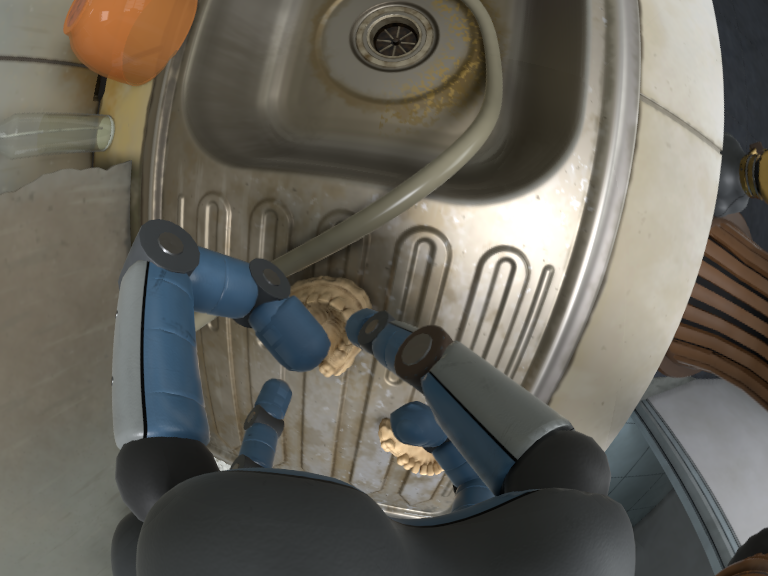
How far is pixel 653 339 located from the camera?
19.4 centimetres

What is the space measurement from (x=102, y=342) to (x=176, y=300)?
0.312m

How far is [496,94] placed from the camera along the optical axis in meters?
0.211

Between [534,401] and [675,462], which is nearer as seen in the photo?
[534,401]

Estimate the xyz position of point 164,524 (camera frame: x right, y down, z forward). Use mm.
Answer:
(-25, 27, 21)

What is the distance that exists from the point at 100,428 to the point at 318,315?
0.327m

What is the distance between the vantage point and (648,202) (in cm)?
16.4

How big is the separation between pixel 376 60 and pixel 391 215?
22.4 centimetres

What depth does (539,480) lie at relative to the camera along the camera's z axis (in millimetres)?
44

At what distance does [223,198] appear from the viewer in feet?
0.727

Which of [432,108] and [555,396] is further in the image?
[432,108]

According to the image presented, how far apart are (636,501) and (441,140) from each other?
2497 millimetres

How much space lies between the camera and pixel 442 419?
7.5 centimetres

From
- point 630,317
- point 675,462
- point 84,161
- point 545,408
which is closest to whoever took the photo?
point 545,408

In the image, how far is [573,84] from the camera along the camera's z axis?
16.4 centimetres

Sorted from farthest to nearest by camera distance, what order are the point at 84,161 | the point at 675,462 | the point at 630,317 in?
the point at 675,462
the point at 84,161
the point at 630,317

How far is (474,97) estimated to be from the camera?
0.885ft

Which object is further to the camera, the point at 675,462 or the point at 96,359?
the point at 675,462

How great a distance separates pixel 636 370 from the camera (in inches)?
8.10

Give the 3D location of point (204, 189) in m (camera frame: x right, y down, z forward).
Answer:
(-0.154, -0.084, 0.223)

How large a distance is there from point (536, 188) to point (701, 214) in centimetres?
16.6

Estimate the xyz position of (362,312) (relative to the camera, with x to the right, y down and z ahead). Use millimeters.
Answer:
(-11, 13, 159)

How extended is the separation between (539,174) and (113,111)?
427 millimetres
